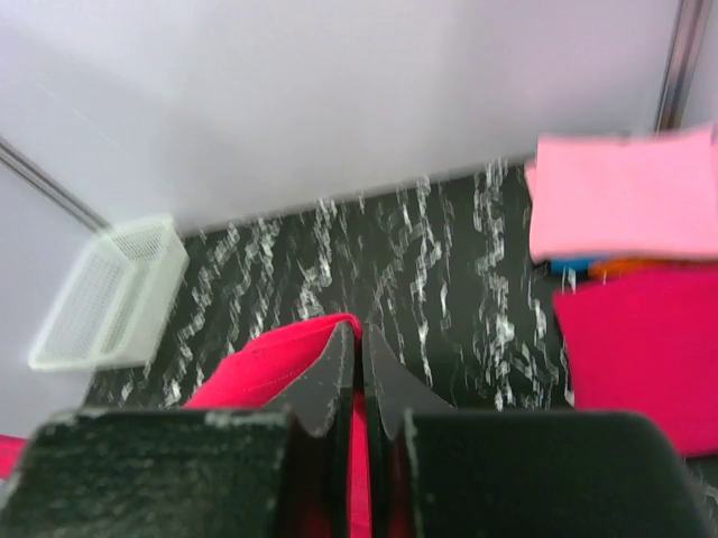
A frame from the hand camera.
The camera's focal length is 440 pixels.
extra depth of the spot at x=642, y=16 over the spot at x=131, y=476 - 58.0 cm
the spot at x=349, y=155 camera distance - 85.3 cm
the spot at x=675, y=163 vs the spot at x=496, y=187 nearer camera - the spot at x=675, y=163
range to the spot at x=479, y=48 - 66.2 cm
